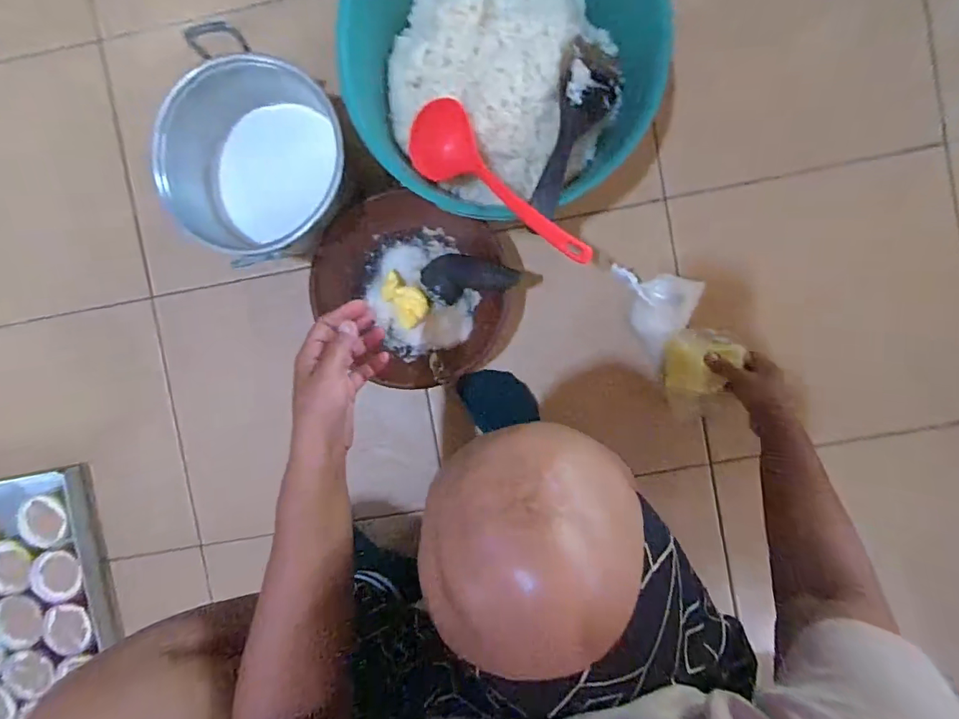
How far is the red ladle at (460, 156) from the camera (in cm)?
55.4
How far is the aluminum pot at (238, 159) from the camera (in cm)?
65.2
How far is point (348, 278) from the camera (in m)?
0.666
